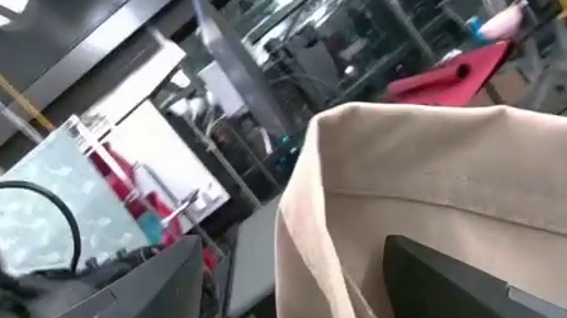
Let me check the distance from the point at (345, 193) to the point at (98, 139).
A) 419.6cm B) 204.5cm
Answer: B
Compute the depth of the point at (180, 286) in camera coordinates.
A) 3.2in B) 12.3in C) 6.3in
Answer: A
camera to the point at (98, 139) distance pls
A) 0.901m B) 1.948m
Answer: B
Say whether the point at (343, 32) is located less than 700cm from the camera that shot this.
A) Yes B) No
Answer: A
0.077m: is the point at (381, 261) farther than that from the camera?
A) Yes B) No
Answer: A
